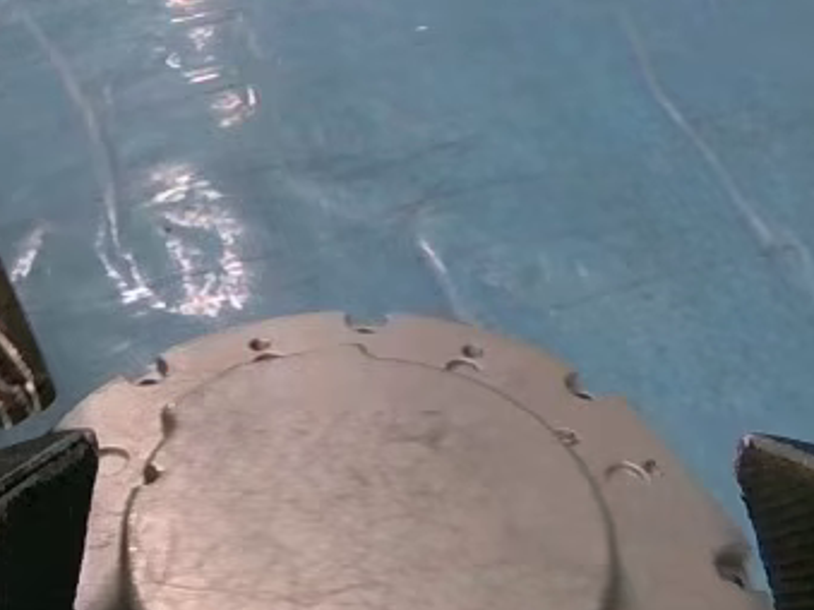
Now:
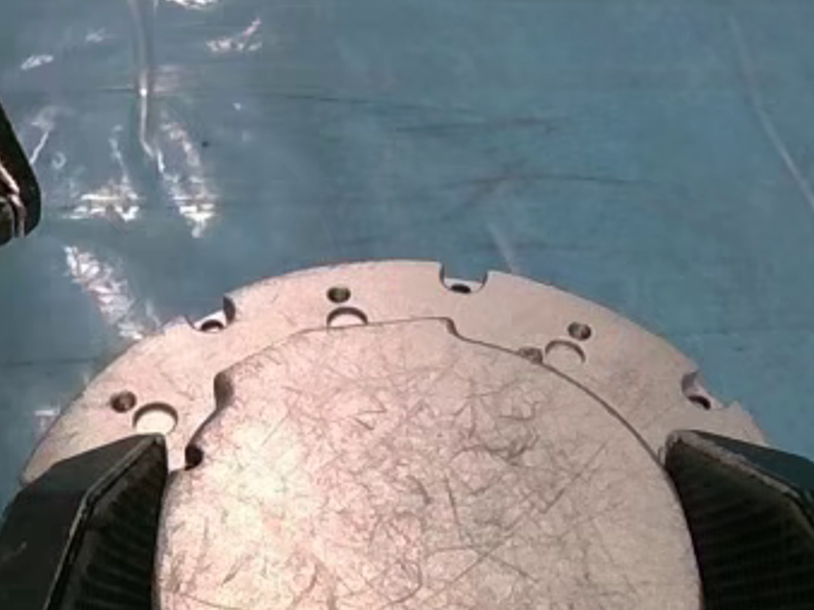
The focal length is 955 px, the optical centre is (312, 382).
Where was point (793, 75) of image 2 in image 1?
[681, 48]
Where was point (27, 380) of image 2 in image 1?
hidden
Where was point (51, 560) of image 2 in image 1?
on the gripper
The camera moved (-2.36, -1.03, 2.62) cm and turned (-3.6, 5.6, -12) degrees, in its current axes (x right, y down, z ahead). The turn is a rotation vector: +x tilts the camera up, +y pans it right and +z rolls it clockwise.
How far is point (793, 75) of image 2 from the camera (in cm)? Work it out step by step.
Match in image 1: (681, 48)
Lens distortion: small
Without the rotation = (681, 48) rotated by (3.6, -5.6, 12) degrees = (650, 67)
Disparity in x = 650 - 793 = -143 px
Pixels from centre = 650 - 312 = 338 px
Depth = (focal length · move right - pixels from centre · move ahead) / disparity = (955 · (-2.36) - 338 · 2.62) / (-143) = (-2253.8 - 885.56) / (-143) = -3139.36 / (-143) = 22.0 cm
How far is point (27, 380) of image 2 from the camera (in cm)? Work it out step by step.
Match in image 1: hidden, so can't triangulate
Depth ≈ 15.1 cm
